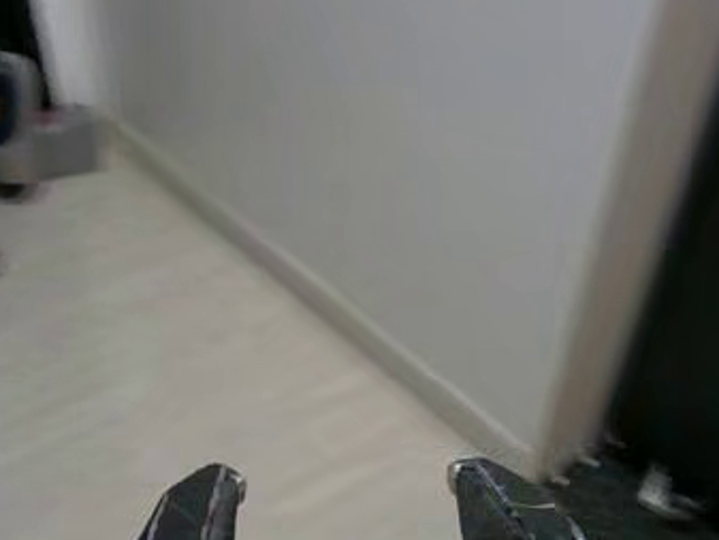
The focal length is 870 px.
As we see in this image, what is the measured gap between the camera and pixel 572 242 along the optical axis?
90.4 centimetres

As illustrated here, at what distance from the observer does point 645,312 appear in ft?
3.286

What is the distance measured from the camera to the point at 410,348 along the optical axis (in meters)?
1.217

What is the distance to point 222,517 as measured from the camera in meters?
0.090

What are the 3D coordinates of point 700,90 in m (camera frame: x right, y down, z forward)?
(0.318, -0.166, 0.859)

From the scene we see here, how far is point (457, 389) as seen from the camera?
3.803 feet

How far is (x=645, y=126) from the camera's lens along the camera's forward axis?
0.840m

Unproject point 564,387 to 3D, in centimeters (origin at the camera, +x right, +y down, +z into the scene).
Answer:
(23.2, 13.5, 100.9)

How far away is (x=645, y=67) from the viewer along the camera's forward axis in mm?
799

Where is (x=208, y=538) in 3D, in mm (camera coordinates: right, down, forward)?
(-15, 27, 85)

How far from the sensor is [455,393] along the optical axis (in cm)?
116.4

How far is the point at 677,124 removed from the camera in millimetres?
866
